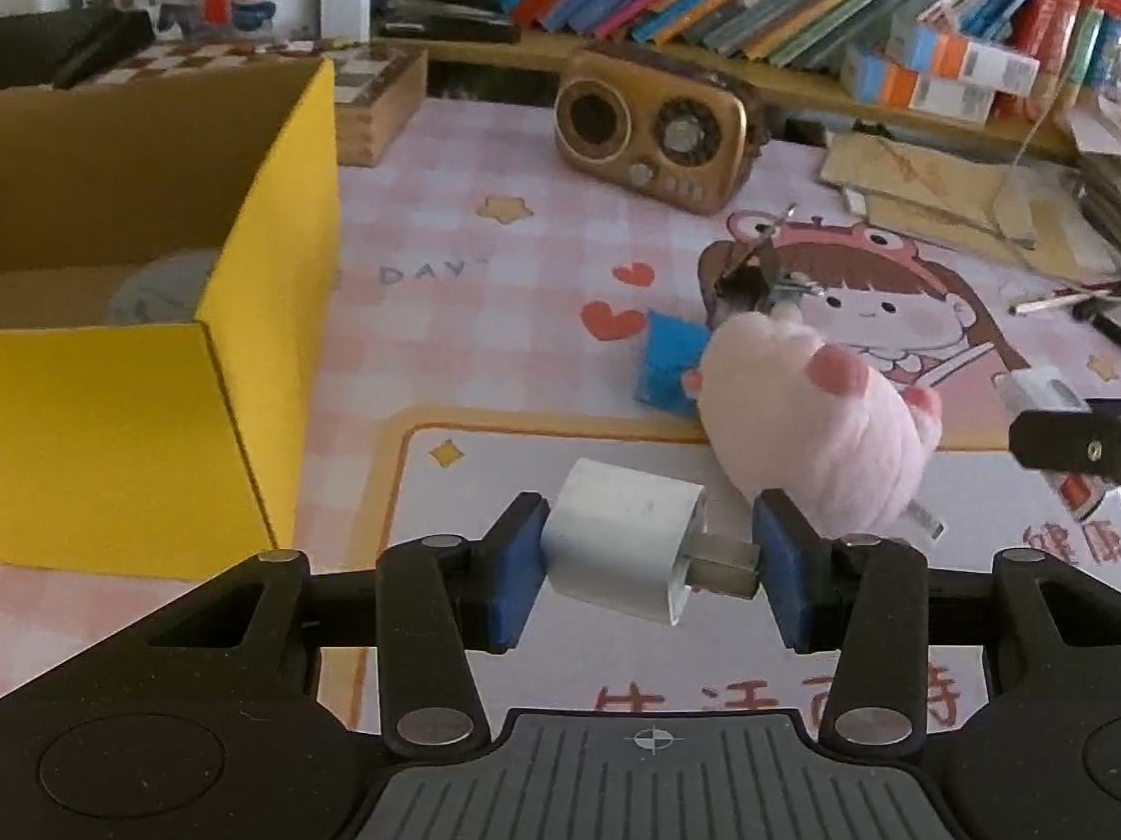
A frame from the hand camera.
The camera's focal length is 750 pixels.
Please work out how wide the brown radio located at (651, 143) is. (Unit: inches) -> 3.4
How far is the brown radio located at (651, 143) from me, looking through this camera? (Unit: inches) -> 18.7
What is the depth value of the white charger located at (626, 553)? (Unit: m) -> 0.130
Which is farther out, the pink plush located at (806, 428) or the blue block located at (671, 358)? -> blue block
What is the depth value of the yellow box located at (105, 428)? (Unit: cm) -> 17.1
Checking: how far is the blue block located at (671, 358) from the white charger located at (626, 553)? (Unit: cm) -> 20.3
